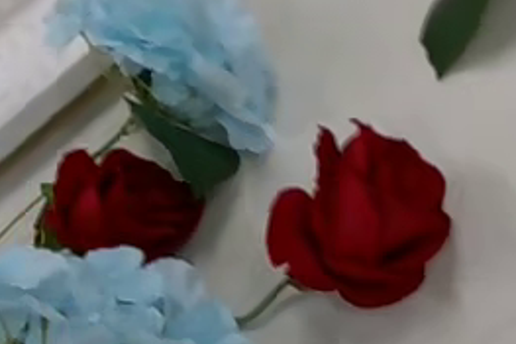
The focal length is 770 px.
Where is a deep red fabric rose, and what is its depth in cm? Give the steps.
Pixel: (371, 221)
Endpoints: (320, 289), (407, 142)
Size in pixels = sqrt((407 - 320)^2 + (289 - 142)^2) = 171 px
Real size ≈ 8.4 cm
Distance = focal length * real size / size in pixels = 770 * 8.4 / 171 = 37.8 cm
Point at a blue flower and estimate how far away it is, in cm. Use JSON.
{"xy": [203, 54], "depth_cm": 48.6}
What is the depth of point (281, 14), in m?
0.593
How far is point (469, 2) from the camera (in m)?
0.471
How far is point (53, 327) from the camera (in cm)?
33.0
